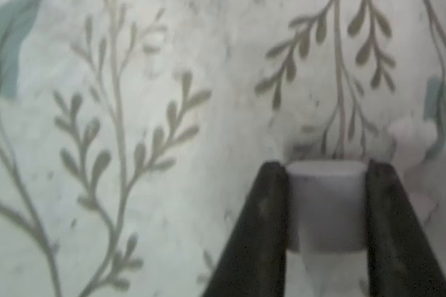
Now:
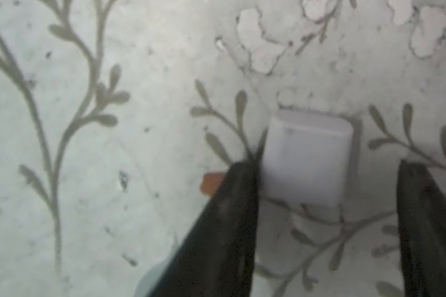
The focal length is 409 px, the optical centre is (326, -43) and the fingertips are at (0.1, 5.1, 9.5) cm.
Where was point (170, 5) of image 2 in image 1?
[186, 183]
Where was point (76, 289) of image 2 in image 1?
out of view
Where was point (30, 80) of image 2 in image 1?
[54, 245]
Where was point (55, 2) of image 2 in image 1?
[84, 177]
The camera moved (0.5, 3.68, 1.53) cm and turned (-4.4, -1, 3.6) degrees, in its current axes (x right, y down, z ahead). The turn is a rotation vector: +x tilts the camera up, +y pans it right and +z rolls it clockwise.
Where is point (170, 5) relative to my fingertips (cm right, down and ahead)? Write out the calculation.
Match in image 1: (186, 183)
Lens distortion: small
Without the rotation = (186, 183) rotated by (4.4, 1, -3.6) degrees = (212, 150)
Shift in y = 150 - 5 = 145 px
Pixels from centre = 150 - (-43) = 193 px
Depth = (focal length * move down - pixels from centre * move ahead) / shift = (409 * 3.68 - 193 * 1.53) / 145 = (1505.12 - 295.29) / 145 = 1209.83 / 145 = 8.3 cm
Right of the camera = (x - centre x) * depth / focal length = (170 - 326) * 8.3 / 409 = -3.2 cm
Down from the camera = (y - centre y) * depth / focal length = (5 - (-43)) * 8.3 / 409 = 1.0 cm
From the fingertips = (right, down, depth) - fingertips = (-3.2, 1.0, 8.3) - (0.1, 5.1, 9.5) = (-3.3, -4.1, -1.2) cm
If I closed now, would that point be between the fingertips? no
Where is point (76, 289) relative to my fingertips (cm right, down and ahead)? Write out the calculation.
Match in image 1: out of view, so can't triangulate
Depth: about 9.9 cm
Right of the camera: about -6.1 cm
Down from the camera: about 7.5 cm
From the fingertips = (right, down, depth) - fingertips = (-6.1, 7.5, 9.9) - (0.1, 5.1, 9.5) = (-6.2, 2.4, 0.4) cm
If I closed now, would that point be between the fingertips? no
